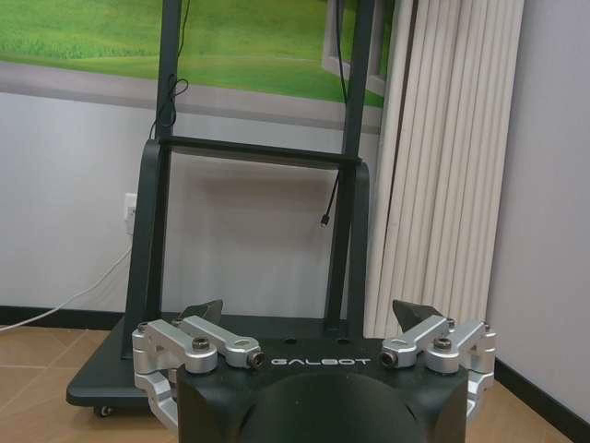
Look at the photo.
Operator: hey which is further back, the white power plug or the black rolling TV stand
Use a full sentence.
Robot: Of the pair the white power plug and the black rolling TV stand, the one farther out is the white power plug.
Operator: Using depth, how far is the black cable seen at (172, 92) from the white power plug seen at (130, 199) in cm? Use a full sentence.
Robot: The 3D distance between the black cable seen at (172, 92) and the white power plug seen at (130, 199) comes to 35.1 cm.
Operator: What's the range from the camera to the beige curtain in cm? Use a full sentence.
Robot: The z-distance from the camera to the beige curtain is 102.3 cm.
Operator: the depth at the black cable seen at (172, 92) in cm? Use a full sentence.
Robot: The range from the camera to the black cable seen at (172, 92) is 94.3 cm.
